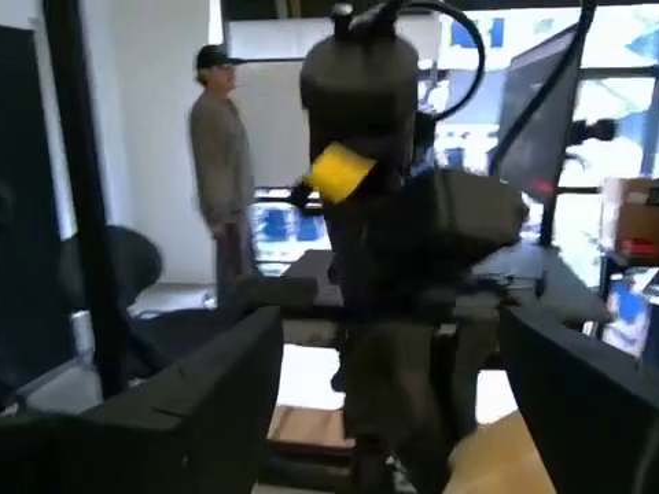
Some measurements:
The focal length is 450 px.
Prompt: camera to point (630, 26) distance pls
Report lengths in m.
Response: 3.114 m

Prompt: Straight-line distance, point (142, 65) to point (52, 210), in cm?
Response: 157.1 cm

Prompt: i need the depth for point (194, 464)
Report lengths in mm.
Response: 61 mm

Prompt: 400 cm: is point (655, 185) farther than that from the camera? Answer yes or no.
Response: no

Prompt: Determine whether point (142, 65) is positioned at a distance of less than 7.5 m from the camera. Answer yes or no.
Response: yes

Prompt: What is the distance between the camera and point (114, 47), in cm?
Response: 327.4 cm

